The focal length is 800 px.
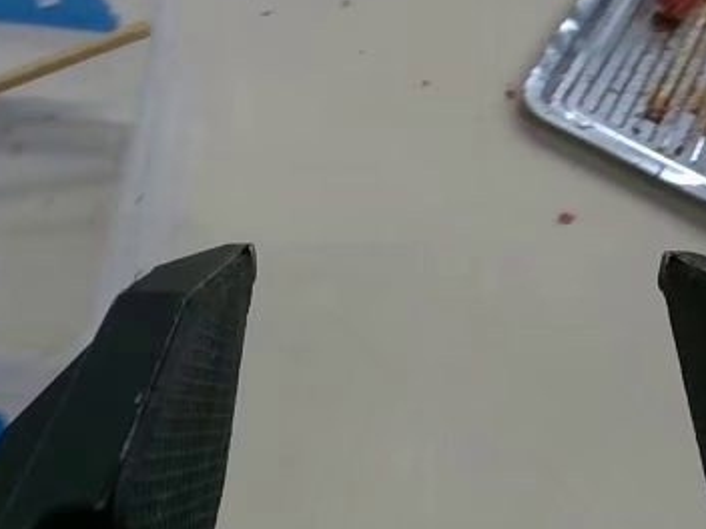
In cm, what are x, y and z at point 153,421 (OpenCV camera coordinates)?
(-1.7, 1.3, 6.7)

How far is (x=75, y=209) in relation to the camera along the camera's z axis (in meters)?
0.257

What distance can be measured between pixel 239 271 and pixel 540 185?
0.708 ft

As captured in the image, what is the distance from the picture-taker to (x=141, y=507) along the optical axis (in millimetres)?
64

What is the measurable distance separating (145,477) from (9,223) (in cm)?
21.2

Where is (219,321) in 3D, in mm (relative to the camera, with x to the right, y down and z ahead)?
(-15, 6, 89)

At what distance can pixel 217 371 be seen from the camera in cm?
8.7

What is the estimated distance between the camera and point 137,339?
7.3 cm

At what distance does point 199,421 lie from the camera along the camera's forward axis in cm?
7.9

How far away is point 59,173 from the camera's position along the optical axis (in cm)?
26.3

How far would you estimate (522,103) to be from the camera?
316mm

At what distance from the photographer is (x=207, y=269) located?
0.089 meters

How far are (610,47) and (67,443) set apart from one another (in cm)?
31.6

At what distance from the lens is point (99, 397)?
67 millimetres

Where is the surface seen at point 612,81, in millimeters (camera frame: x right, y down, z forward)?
(108, -77, 321)
